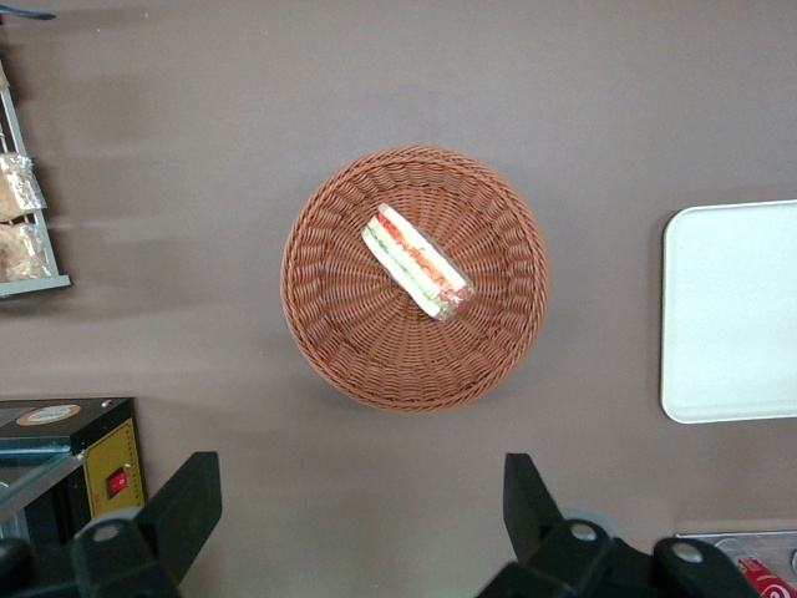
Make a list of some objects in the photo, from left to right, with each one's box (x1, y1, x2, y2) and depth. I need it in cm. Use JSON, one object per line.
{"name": "packaged bread", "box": [0, 152, 45, 222], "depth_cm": 53.2}
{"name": "packaged bread", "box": [0, 223, 51, 282], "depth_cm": 54.4}
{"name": "black and yellow machine", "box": [0, 397, 146, 549], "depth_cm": 47.5}
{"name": "round brown wicker basket", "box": [281, 146, 548, 412], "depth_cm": 57.7}
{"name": "packaged bread", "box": [361, 203, 476, 321], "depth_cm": 47.3}
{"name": "white rectangular tray", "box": [661, 199, 797, 424], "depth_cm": 57.5}

